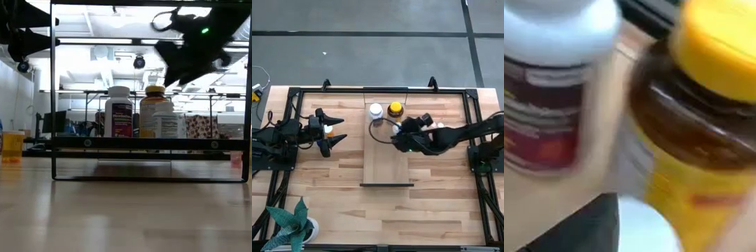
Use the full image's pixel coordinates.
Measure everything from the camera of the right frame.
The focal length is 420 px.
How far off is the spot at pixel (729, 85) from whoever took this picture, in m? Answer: ~0.139 metres
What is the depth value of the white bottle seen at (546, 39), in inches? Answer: ~6.9 inches
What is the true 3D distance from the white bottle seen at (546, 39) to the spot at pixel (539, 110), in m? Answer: ~0.040 metres
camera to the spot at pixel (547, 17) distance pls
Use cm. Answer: ~17.3 centimetres
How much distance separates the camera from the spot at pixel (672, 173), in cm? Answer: ~16.0 centimetres
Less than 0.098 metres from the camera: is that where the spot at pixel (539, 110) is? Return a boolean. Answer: False
